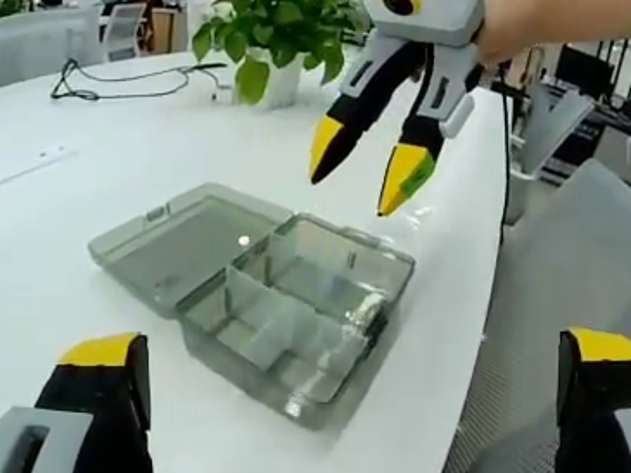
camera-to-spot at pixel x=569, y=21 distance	21cm
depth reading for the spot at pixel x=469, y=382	25cm
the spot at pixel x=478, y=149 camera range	72cm
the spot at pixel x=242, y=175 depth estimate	48cm
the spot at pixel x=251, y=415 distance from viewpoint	22cm
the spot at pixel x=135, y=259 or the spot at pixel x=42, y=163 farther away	The spot at pixel x=42, y=163
